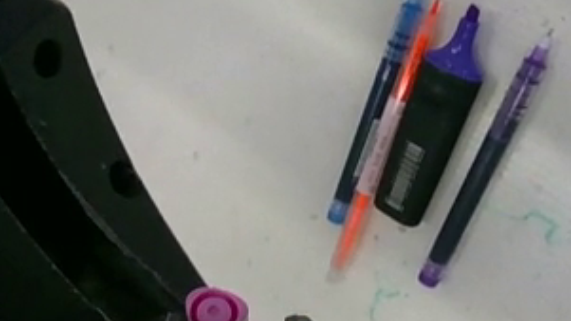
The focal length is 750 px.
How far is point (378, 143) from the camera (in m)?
0.34
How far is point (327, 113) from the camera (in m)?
0.36
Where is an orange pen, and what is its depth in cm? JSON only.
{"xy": [368, 179], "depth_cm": 34.4}
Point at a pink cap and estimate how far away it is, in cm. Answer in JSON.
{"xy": [217, 316], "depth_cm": 14.6}
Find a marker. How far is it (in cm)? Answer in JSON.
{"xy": [534, 65], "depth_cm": 28.4}
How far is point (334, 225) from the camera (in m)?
0.37
